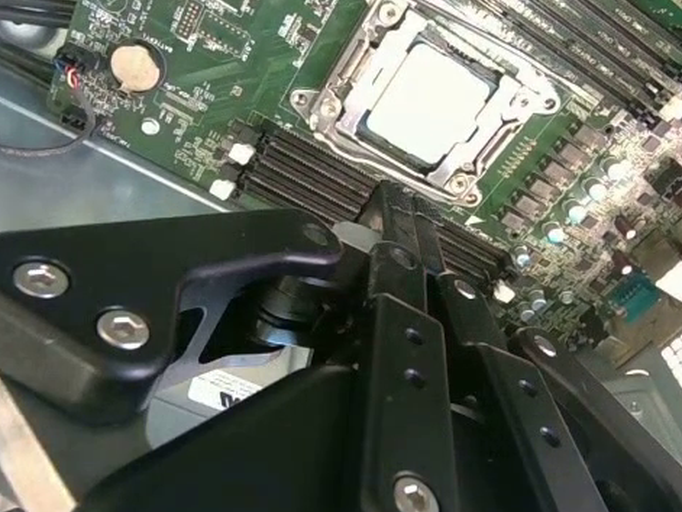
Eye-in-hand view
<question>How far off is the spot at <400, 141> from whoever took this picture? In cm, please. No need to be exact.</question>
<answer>Approximately 25 centimetres.</answer>
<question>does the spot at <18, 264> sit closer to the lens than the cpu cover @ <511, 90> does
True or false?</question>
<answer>True.</answer>
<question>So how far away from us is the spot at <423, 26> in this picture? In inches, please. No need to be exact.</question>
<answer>Approximately 9 inches.</answer>
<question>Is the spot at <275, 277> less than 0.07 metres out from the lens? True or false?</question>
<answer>False.</answer>
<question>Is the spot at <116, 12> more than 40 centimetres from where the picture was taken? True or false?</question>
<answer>False.</answer>
